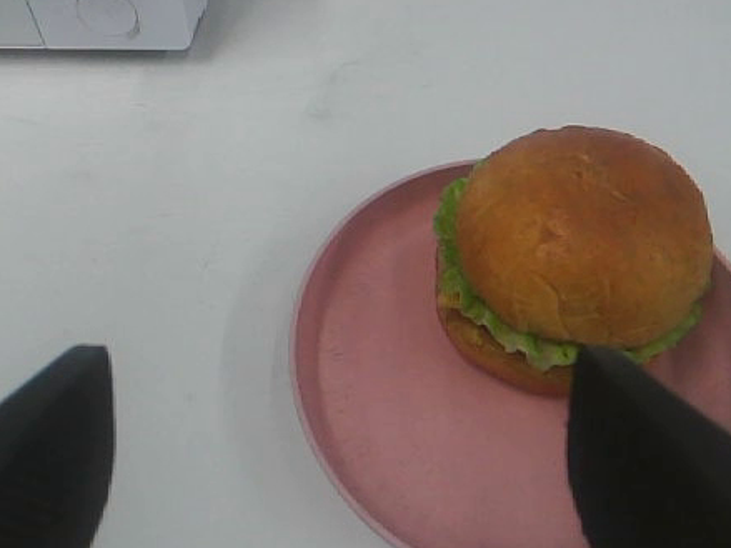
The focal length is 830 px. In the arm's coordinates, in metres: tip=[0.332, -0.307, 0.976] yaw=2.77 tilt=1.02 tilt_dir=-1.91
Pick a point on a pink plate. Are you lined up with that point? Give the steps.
Pink plate: pixel (377, 387)
Spot straight below the gripper: below the picture
Offset right in the picture ~ 0.012 m
Offset up in the picture ~ 0.109 m
Picture right, in the arm's axes = (cos(yaw), sin(yaw)) = (cos(2.77), sin(2.77)) = (-0.932, 0.363)
Picture up, in the arm's axes = (-sin(yaw), cos(yaw)) = (-0.363, -0.932)
Move = offset right * picture right + offset up * picture up = 0.012 * (-0.932, 0.363) + 0.109 * (-0.363, -0.932) = (-0.051, -0.097) m
New position = tip + move = (0.332, -0.307) + (-0.051, -0.097) = (0.281, -0.404) m
Distance to move = sqrt((-0.051)**2 + (-0.097)**2) = 0.110 m
Lined up (within 0.02 m)? 0.110 >= 0.02, so no
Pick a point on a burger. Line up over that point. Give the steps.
Burger: pixel (576, 244)
Spot straight below the gripper: below the picture
Offset right in the picture ~ 0.083 m
Offset up in the picture ~ 0.119 m
Picture right, in the arm's axes = (cos(yaw), sin(yaw)) = (cos(2.77), sin(2.77)) = (-0.932, 0.363)
Picture up, in the arm's axes = (-sin(yaw), cos(yaw)) = (-0.363, -0.932)
Move = offset right * picture right + offset up * picture up = 0.083 * (-0.932, 0.363) + 0.119 * (-0.363, -0.932) = (-0.121, -0.081) m
New position = tip + move = (0.332, -0.307) + (-0.121, -0.081) = (0.211, -0.388) m
Distance to move = sqrt((-0.121)**2 + (-0.081)**2) = 0.146 m
Already lined up (within 0.02 m)? 0.146 >= 0.02, so no
